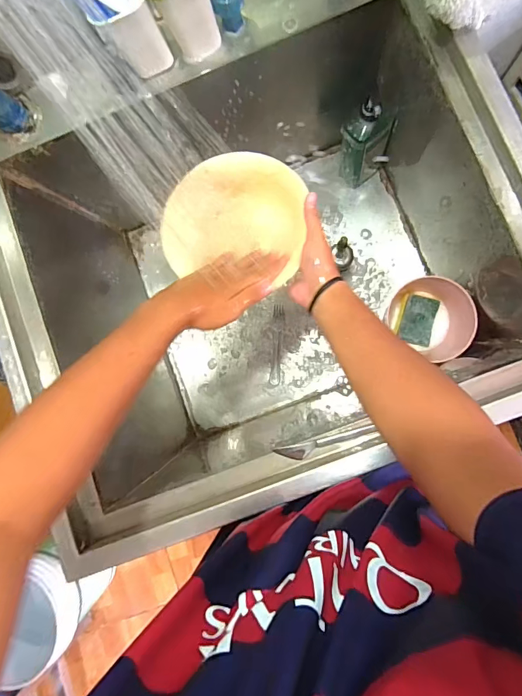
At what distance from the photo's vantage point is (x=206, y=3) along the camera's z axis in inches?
17.26

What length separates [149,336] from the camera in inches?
15.76

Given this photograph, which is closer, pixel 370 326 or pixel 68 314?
pixel 370 326

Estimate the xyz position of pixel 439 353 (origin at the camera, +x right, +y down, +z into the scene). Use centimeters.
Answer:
(34.4, 0.5, 74.6)

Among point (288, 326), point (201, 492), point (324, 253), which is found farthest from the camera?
point (288, 326)

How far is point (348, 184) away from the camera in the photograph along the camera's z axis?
842 millimetres

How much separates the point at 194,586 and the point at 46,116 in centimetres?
60.8

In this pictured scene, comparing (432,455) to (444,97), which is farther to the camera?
(444,97)

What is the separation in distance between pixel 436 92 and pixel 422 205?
14.14 inches

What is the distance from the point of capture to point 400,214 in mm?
824

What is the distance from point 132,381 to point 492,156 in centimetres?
49.4

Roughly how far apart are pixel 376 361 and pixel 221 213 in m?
0.309

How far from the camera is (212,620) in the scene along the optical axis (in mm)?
324

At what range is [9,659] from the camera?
1.041 m

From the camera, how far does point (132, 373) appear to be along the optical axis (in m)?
0.382

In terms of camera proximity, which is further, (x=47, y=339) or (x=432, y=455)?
(x=47, y=339)

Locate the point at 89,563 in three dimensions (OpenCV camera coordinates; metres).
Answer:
(-0.196, 0.244, 0.509)

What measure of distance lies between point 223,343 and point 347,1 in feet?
2.137

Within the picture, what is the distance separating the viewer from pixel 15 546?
29.4cm

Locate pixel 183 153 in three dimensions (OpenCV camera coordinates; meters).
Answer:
(-0.131, -0.333, 0.653)

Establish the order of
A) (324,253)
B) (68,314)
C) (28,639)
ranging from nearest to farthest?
(324,253), (68,314), (28,639)

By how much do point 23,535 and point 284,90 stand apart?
2.617 feet

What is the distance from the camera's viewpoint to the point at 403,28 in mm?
496
